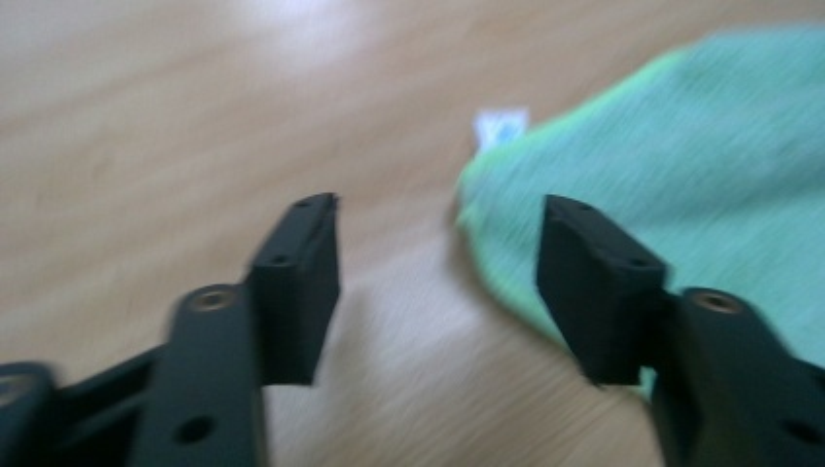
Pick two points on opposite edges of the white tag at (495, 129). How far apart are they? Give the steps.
Real size ≈ 2.0 cm
Edge pixels: (475, 131), (526, 128)
Size in pixels = √((526 − 475)² + (131 − 128)²) = 51 px
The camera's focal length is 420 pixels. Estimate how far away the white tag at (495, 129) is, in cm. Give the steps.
Depth = focal length × real size / size in pixels = 420 × 2.0 / 51 = 16.5 cm
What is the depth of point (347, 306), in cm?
13.3
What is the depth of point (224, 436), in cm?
4.9
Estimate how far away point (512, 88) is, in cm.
17.4
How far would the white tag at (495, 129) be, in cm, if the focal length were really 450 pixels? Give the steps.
Depth = focal length × real size / size in pixels = 450 × 2.0 / 51 = 17.6 cm
